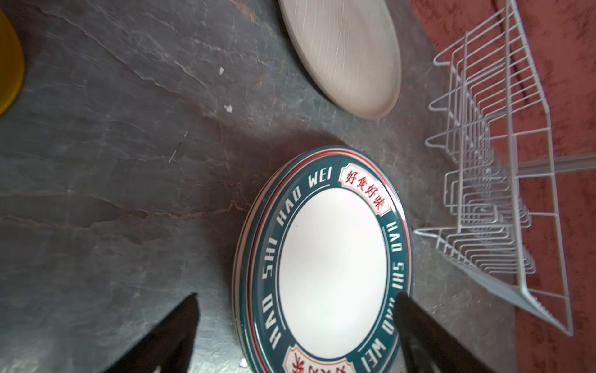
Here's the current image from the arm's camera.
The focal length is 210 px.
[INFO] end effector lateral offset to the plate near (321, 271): 2 cm right
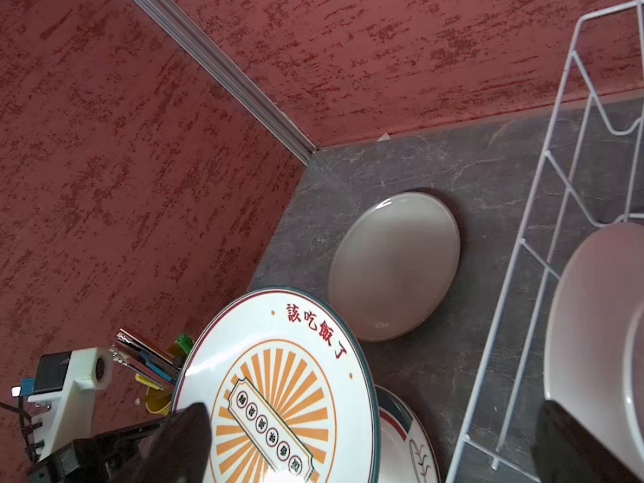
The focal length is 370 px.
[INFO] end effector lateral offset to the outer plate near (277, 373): 7 cm left
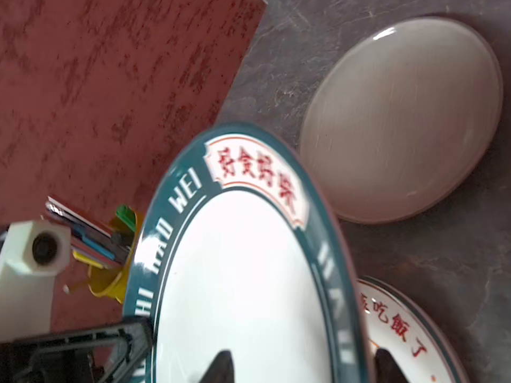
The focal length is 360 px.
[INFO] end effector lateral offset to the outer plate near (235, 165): 3 cm left
